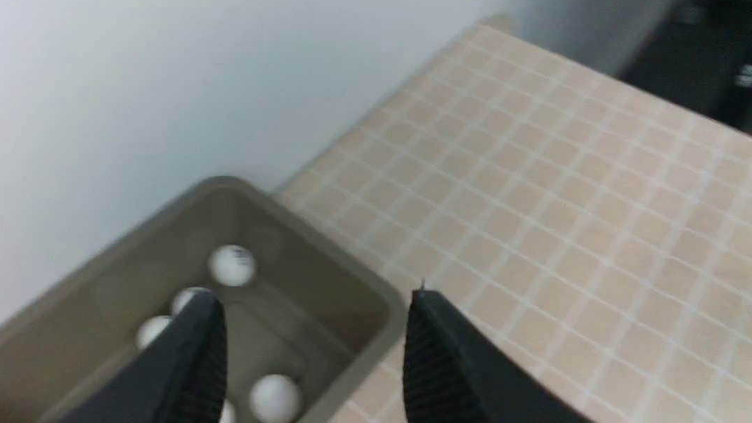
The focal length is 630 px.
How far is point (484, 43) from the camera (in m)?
0.902
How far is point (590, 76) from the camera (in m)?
0.859
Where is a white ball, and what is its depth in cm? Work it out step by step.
Location: (275, 395)
Edges: (249, 398), (301, 398)
Apparent span = 301 − 249 = 52 px
Actual span ≈ 4.4 cm
Distance = focal length × actual span / apparent span = 630 × 4.4 / 52 = 53.3 cm
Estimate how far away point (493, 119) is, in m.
0.791
